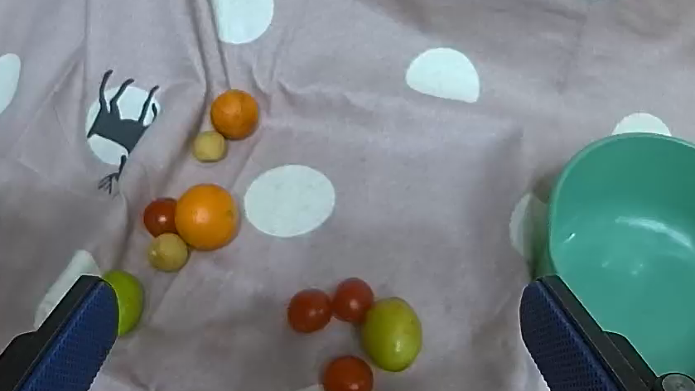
A straight line from the green bowl at (676, 253) to the green fruit at (390, 331) would be 24.0 centimetres long.
The green fruit at (390, 331) is at a depth of 26.6 centimetres.
A grasp on the green fruit at (390, 331) requires a jaw opening of about 3.5 centimetres.
The range from the camera to the green bowl is 31.5 centimetres.
